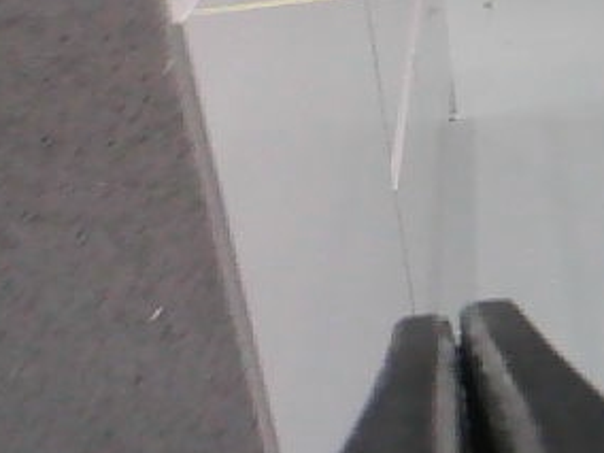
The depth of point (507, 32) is 267.1 cm.
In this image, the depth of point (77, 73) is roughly 41.6 cm.
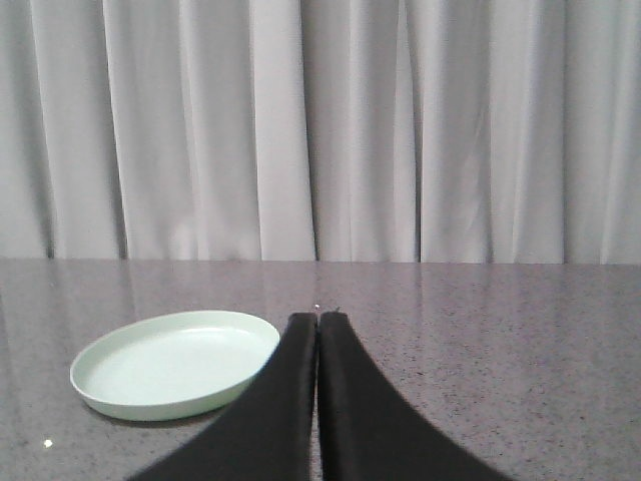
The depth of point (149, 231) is 86.7 cm.
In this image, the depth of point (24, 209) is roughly 89.1 cm.
